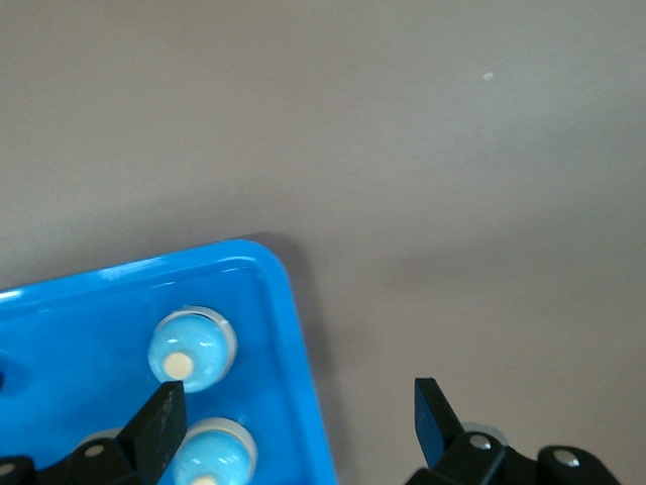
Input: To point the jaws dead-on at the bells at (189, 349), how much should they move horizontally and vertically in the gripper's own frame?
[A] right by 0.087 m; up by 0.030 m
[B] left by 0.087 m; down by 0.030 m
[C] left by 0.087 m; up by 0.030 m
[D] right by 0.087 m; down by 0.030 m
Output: [B]
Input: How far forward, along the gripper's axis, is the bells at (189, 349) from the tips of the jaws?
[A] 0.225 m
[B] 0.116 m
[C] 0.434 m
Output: [B]
